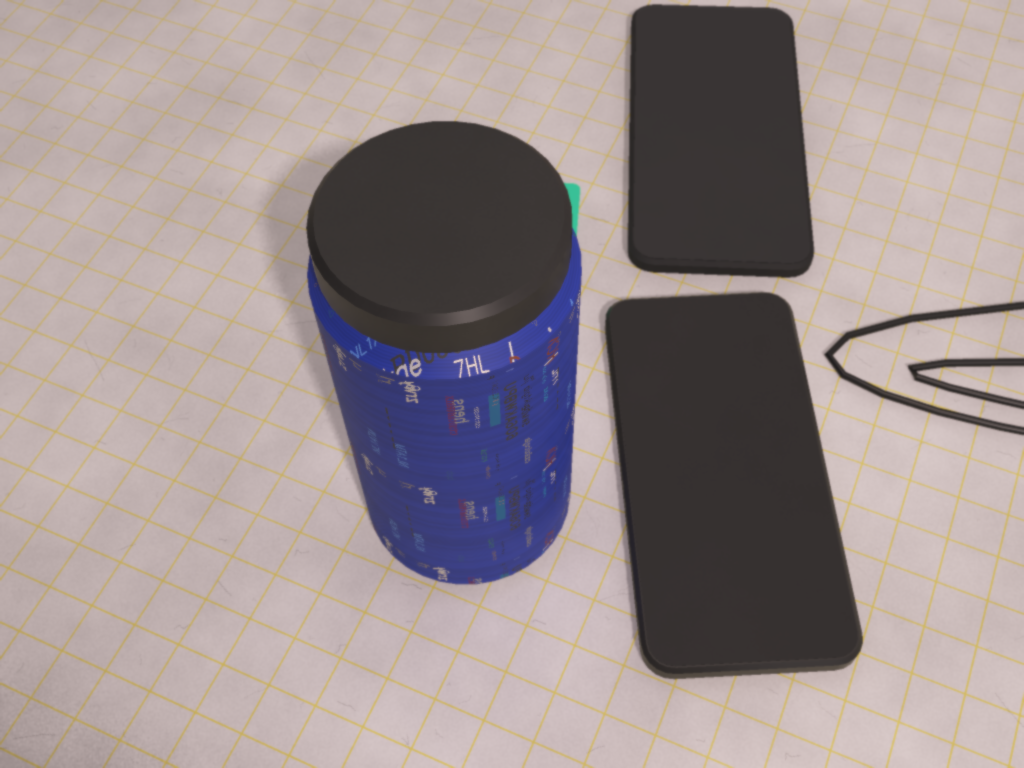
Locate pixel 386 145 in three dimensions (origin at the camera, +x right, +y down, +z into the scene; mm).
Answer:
(-31, -59, 294)

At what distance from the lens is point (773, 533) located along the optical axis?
0.391 metres

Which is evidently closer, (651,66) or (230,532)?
(230,532)

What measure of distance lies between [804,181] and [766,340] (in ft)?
0.264

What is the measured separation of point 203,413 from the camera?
43.0cm

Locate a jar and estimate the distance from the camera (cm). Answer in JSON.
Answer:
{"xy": [452, 341], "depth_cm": 27.2}

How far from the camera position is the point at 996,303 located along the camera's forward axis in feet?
1.474

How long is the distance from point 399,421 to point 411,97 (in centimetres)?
25.1

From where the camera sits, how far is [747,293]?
444 millimetres

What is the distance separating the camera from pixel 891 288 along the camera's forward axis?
0.454 meters

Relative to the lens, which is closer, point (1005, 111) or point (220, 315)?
point (220, 315)

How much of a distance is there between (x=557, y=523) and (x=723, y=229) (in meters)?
0.146

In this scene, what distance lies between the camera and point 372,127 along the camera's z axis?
505 mm

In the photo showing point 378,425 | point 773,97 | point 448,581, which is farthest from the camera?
point 773,97

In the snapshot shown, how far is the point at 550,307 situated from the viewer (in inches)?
11.30

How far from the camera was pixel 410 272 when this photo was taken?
0.273m

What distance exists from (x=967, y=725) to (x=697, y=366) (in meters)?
0.147

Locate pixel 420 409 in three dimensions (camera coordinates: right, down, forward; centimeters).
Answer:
(-2.3, 0.6, 29.3)
